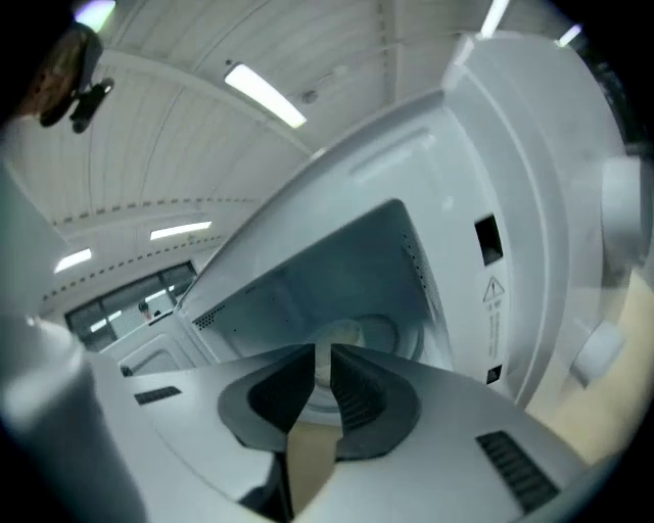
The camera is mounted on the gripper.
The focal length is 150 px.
shallower of the point at (190,262) and the point at (251,251): point at (251,251)
estimated 3D distance, the point at (190,262) to the point at (214,334) (m): 4.933
depth reading for the point at (416,354) (m): 0.174
camera-to-point at (202,191) distance (m): 2.165
larger camera distance the point at (268,186) or the point at (422,349): point at (268,186)
